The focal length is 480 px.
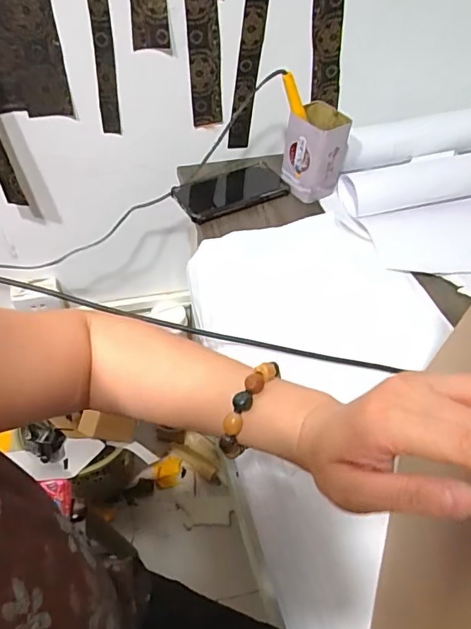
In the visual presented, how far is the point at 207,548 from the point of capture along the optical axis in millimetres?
1091

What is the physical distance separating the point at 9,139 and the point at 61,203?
0.433ft

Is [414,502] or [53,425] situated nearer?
[414,502]

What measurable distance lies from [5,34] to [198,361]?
543 mm

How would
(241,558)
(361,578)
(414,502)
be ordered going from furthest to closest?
1. (241,558)
2. (361,578)
3. (414,502)

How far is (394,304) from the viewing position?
0.657 metres

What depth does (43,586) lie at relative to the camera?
0.233 meters

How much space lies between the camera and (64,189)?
2.653ft

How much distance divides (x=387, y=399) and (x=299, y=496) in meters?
0.247

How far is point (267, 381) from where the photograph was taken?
1.110ft

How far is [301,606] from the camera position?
41.2 centimetres

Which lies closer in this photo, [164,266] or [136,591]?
[136,591]

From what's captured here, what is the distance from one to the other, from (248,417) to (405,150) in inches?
25.50

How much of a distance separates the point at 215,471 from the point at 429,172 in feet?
2.725

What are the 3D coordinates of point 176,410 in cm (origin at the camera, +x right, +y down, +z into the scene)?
(-4.5, 7.5, 36.3)

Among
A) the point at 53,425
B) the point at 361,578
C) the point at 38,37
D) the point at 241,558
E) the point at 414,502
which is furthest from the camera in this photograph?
the point at 241,558

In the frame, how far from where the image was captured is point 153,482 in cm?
118.5

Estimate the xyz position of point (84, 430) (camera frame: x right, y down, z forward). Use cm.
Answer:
(-28.5, 22.0, 87.6)

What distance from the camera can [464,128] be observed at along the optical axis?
2.628 ft

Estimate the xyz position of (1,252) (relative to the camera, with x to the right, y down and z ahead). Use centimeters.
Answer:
(-41.1, -10.7, 82.6)

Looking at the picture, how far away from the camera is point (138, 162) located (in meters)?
0.790

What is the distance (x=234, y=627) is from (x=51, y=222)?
0.686m

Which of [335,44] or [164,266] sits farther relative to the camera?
[164,266]
